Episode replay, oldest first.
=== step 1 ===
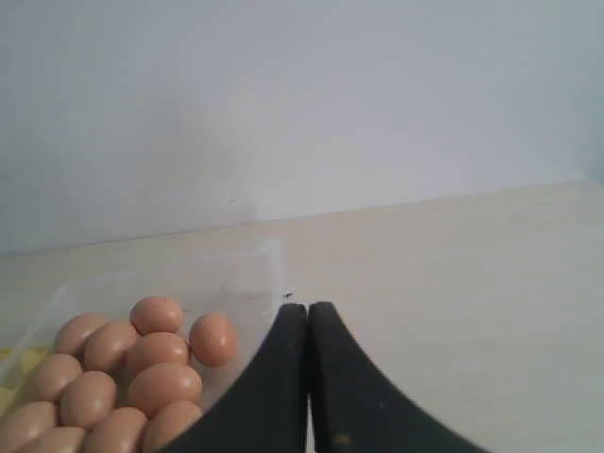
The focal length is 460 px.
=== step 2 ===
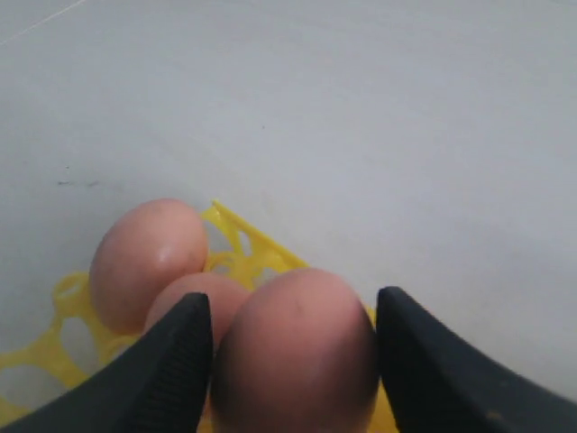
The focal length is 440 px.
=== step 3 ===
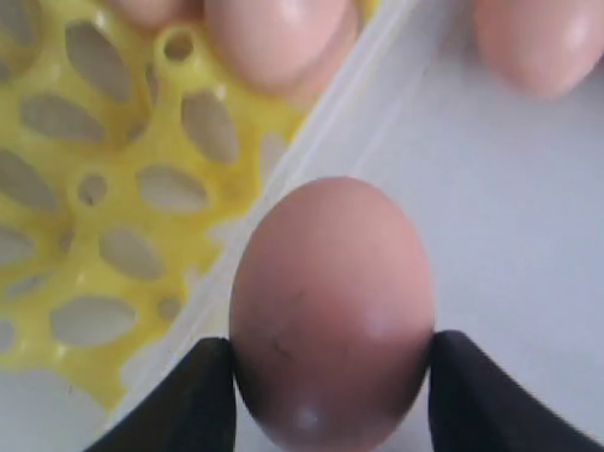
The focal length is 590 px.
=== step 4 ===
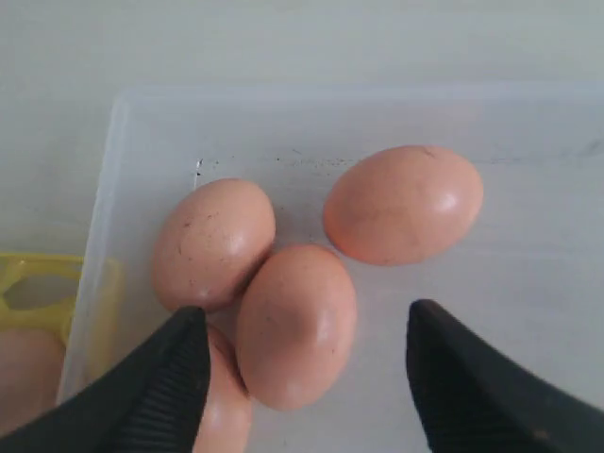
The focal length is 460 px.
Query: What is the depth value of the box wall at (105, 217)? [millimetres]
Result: 163 millimeters
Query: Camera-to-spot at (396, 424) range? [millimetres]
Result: 183 millimeters
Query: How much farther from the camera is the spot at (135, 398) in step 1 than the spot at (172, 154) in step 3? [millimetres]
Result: 170 millimeters
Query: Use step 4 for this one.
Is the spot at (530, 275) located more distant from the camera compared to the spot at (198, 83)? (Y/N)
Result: N
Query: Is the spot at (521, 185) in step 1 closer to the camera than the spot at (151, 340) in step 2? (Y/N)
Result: N
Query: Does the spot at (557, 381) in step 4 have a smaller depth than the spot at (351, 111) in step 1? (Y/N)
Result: Y
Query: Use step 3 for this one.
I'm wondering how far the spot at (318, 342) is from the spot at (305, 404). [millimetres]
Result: 16 millimeters
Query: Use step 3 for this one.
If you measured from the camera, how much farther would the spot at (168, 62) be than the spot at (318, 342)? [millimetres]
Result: 78 millimeters
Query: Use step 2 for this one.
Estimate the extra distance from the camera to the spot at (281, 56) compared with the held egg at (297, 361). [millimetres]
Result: 289 millimeters
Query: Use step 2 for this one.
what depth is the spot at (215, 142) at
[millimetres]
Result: 322 millimeters
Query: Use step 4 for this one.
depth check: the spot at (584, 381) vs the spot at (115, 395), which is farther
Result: the spot at (584, 381)
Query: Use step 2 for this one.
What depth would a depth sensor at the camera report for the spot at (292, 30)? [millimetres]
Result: 413 millimeters
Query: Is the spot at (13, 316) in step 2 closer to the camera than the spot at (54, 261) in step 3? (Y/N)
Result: N
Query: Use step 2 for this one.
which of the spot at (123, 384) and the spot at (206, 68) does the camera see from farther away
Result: the spot at (206, 68)
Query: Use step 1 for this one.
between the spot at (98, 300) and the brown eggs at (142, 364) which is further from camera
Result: the spot at (98, 300)
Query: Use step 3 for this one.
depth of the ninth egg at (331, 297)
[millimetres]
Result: 104 millimeters
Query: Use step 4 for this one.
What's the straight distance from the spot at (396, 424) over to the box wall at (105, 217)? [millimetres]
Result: 135 millimeters
